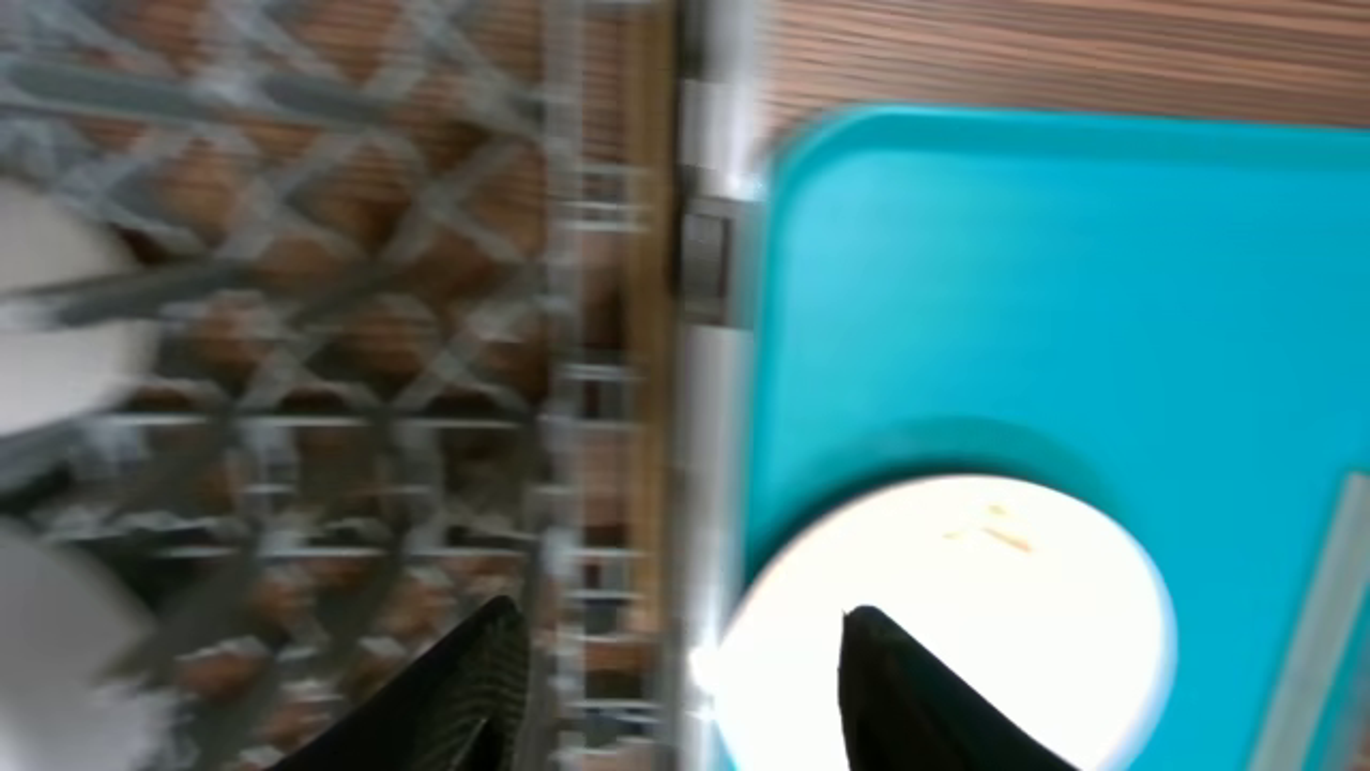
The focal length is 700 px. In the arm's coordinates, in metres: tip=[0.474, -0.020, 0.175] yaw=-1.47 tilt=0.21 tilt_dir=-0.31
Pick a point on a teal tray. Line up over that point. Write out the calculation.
Teal tray: at (1062, 288)
Going straight down, the gripper lands at: (645, 362)
Gap right in the picture ≈ 0.164 m
Gap up in the picture ≈ 0.027 m
Picture right, in the arm's axes = (cos(yaw), sin(yaw)) = (cos(-1.47), sin(-1.47)) = (0.101, -0.995)
Picture up, in the arm's axes = (-sin(yaw), cos(yaw)) = (0.995, 0.101)
Move = gap right × picture right + gap up × picture up = 0.164 × (0.101, -0.995) + 0.027 × (0.995, 0.101) = (0.043, -0.160) m
Goal = tip + move = (0.474, -0.020) + (0.043, -0.160) = (0.517, -0.180) m
Distance to move = √(0.043² + (-0.160)²) = 0.166 m
Lined up to begin with (within 0.02 m)? 0.166 ≥ 0.02, so no
